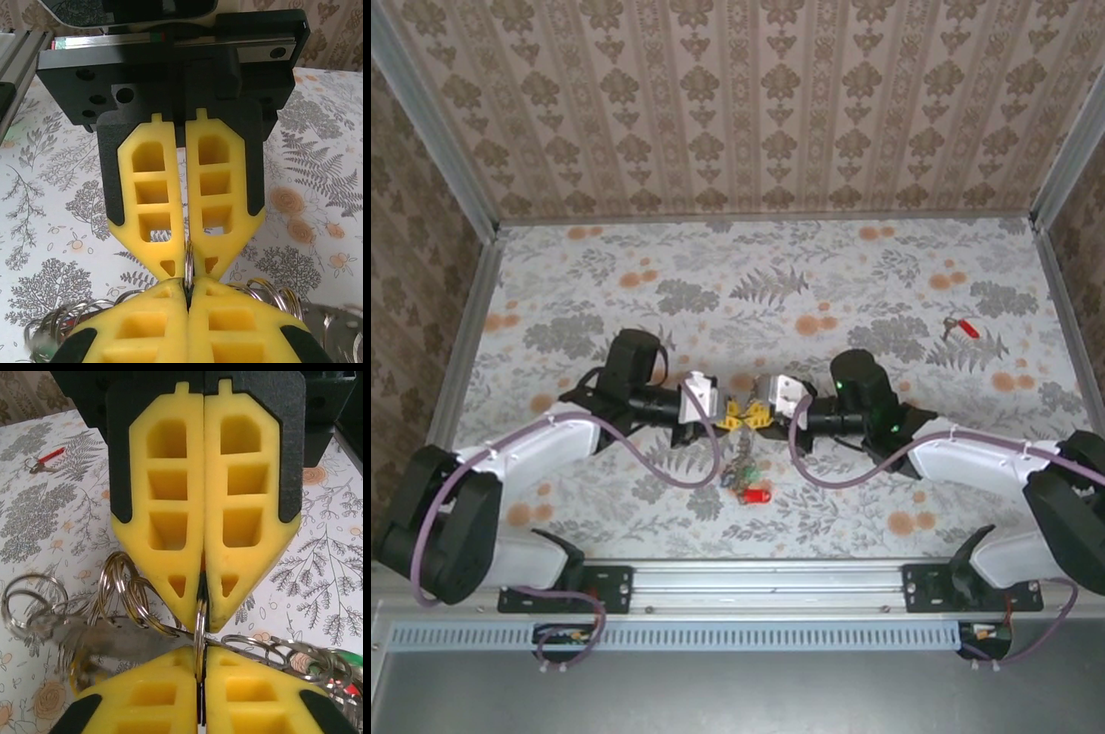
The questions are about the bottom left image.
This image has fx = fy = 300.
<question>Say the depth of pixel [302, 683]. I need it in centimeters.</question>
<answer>6.6 centimeters</answer>
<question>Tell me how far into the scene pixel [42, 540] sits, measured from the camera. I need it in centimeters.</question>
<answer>36.1 centimeters</answer>
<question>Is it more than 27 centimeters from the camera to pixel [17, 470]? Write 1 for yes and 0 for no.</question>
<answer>1</answer>
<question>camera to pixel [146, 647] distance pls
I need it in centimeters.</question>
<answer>23.3 centimeters</answer>
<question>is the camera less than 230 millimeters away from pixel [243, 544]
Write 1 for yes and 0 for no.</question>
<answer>1</answer>
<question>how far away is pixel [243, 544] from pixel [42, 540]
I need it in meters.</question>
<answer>0.326 meters</answer>
